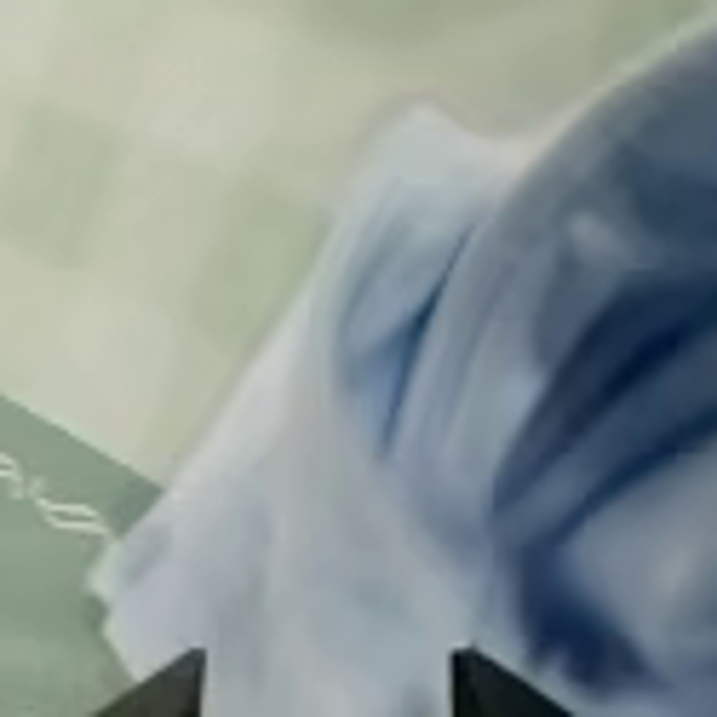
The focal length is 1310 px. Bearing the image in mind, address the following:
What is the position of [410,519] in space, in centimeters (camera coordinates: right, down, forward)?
(1.1, 3.5, 28.5)

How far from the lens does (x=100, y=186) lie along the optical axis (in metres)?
0.34

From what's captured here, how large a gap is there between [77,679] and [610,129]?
18.5 centimetres

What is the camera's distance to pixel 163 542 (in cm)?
31.8

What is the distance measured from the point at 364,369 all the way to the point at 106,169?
97 millimetres

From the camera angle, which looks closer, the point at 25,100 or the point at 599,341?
the point at 599,341

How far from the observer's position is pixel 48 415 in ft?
1.13

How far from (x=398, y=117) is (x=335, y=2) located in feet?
0.11

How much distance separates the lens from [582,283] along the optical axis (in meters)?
0.27

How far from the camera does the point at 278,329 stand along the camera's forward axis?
0.31 metres

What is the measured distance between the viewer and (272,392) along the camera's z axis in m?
0.31

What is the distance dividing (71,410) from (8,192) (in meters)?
0.07

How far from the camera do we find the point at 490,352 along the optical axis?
0.917ft

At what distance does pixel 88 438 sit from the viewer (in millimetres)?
335

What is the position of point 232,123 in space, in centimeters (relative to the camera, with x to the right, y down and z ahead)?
(-3.1, -5.7, 32.1)

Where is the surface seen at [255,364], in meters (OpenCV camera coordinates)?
(-0.024, 0.001, 0.310)

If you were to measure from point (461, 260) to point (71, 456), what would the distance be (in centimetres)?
11.9

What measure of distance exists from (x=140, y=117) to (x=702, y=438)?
16.6 cm

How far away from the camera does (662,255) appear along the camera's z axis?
263 mm
